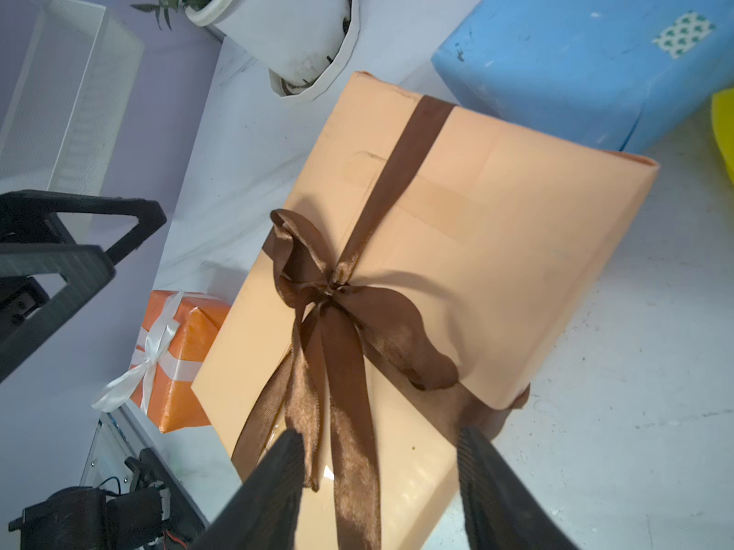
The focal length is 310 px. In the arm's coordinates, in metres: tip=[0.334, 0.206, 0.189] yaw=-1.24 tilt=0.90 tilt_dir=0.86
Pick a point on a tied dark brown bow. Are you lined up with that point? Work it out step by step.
Tied dark brown bow: pixel (337, 290)
Where the gripper would land if it went straight down: (432, 423)
Error right in the image ≈ -0.044 m
Error up in the image ≈ 0.056 m
Image right, in the arm's axes = (cos(yaw), sin(yaw)) = (cos(-1.24), sin(-1.24)) = (0.325, -0.946)
Image up, in the arm's axes = (-sin(yaw), cos(yaw)) = (0.946, 0.325)
Move = error right * image right + error up * image up = -0.044 * (0.325, -0.946) + 0.056 * (0.946, 0.325) = (0.039, 0.060) m
New position = tip + move = (0.334, 0.206) + (0.039, 0.060) = (0.373, 0.266) m
Length of the move = sqrt(0.039^2 + 0.060^2) = 0.072 m
Lined up (within 0.02 m)? 0.072 >= 0.02, so no
